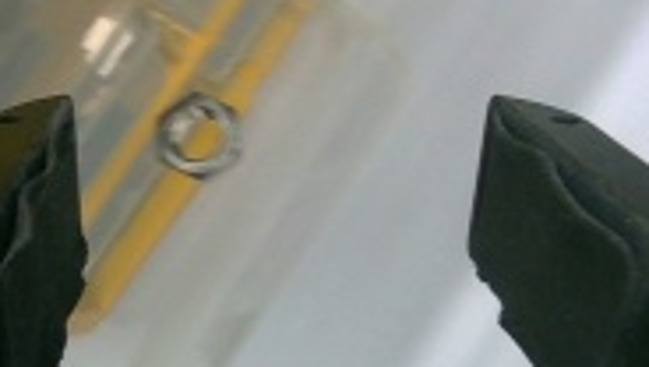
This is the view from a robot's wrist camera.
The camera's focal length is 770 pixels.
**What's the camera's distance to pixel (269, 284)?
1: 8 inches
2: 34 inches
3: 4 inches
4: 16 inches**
4: 16 inches

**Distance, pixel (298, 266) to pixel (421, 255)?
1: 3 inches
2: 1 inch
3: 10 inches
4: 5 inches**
1: 3 inches

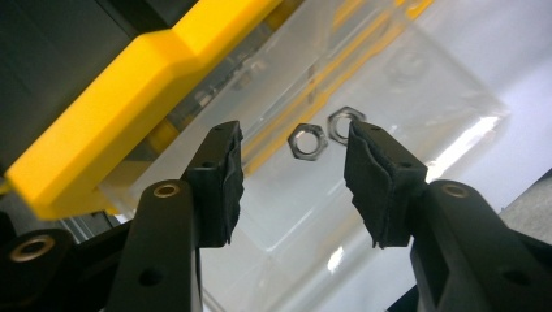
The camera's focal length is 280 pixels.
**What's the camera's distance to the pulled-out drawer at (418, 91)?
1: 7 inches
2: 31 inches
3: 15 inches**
3: 15 inches

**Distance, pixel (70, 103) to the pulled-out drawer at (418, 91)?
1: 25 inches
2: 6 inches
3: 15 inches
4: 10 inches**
3: 15 inches

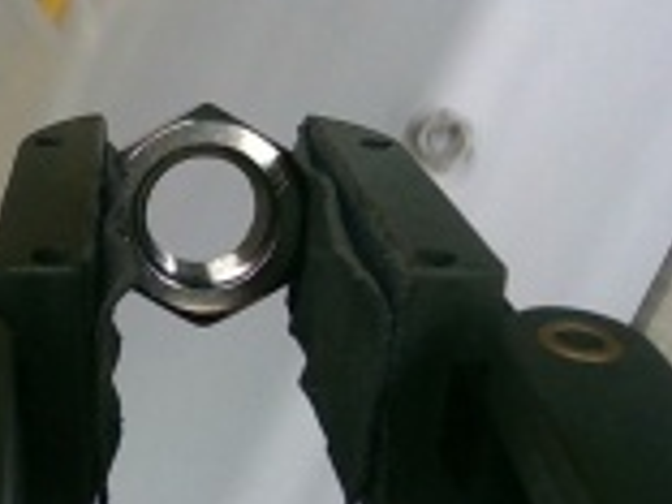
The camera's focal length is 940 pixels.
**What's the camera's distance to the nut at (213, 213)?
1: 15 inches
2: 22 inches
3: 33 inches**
1: 15 inches

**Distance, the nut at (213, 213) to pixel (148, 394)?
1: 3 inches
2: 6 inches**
1: 3 inches

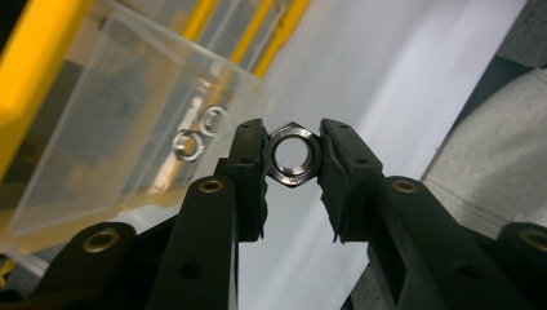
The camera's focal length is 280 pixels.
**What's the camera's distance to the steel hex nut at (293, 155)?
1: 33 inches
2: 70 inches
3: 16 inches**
3: 16 inches

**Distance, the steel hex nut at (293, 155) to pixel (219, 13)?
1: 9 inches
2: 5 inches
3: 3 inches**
1: 9 inches

